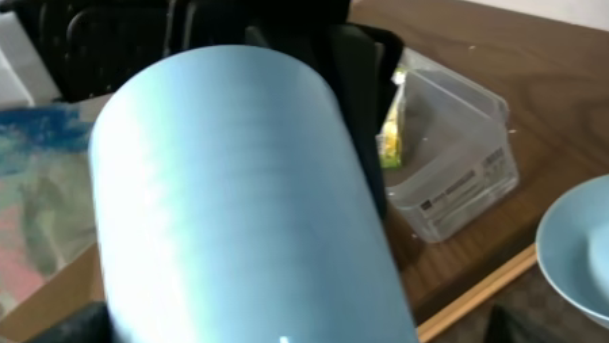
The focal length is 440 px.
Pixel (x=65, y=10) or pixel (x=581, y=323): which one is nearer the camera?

pixel (x=65, y=10)

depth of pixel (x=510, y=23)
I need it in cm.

59.6 cm

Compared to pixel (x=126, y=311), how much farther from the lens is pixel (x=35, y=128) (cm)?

80.0 cm

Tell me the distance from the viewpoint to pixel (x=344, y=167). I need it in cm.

10.1 cm

